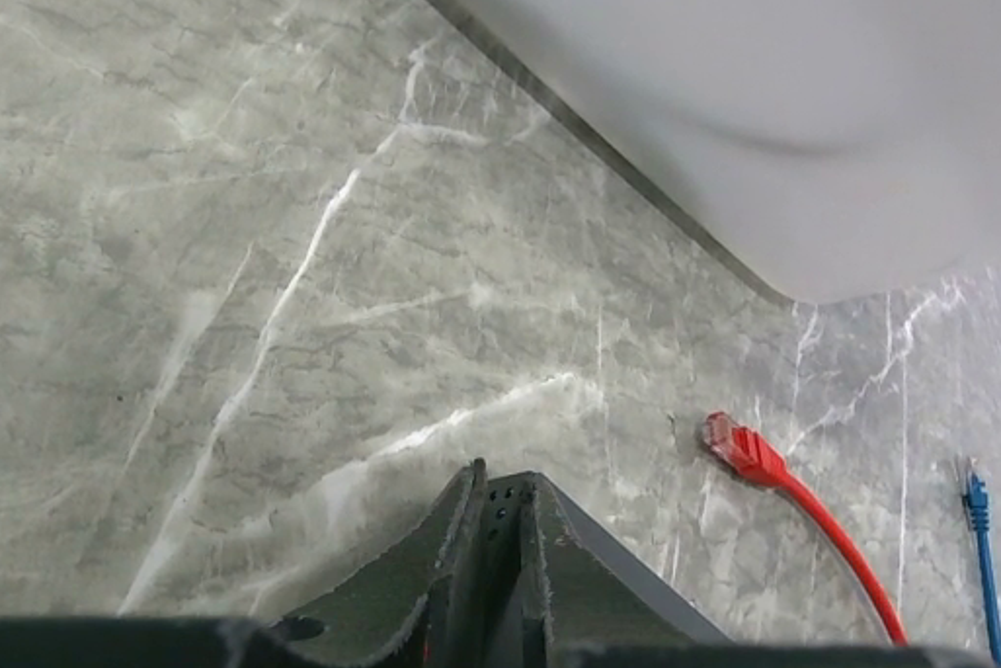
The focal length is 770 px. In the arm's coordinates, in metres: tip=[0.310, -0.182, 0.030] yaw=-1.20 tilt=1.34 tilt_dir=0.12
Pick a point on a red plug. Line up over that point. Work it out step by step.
Red plug: pixel (742, 446)
Going straight down, the gripper lands at: (424, 509)
Offset right in the picture: about 0.129 m
Offset up in the picture: about 0.043 m
Picture right, in the arm's axes = (cos(yaw), sin(yaw)) = (cos(-1.20), sin(-1.20)) = (0.362, -0.932)
Picture up, in the arm's axes = (-sin(yaw), cos(yaw)) = (0.932, 0.362)
Move = offset right * picture right + offset up * picture up = 0.129 * (0.362, -0.932) + 0.043 * (0.932, 0.362) = (0.087, -0.105) m
Goal = tip + move = (0.310, -0.182) + (0.087, -0.105) = (0.397, -0.287) m
Distance to move = sqrt(0.087^2 + (-0.105)^2) = 0.136 m
Lined up already (within 0.02 m)? 0.136 >= 0.02, so no
